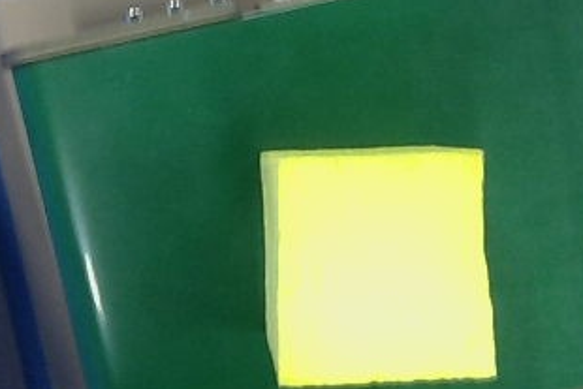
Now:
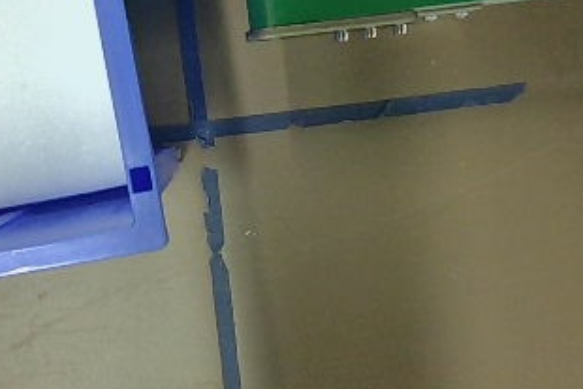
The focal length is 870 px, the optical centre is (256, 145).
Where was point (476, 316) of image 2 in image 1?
out of view
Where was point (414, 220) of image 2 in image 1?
out of view
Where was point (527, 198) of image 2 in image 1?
out of view
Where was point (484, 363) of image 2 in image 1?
out of view
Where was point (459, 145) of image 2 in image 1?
out of view
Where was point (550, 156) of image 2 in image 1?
out of view
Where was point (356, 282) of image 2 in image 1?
out of view
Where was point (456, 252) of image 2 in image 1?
out of view
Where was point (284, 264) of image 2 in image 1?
out of view
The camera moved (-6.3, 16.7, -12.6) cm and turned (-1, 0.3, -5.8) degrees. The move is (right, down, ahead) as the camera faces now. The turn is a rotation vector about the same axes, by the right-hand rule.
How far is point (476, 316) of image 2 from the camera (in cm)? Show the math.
In image 1: out of view, so can't triangulate
Estimated depth ≈ 50.9 cm
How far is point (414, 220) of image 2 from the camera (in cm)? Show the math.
In image 1: out of view, so can't triangulate
Estimated depth ≈ 50.5 cm
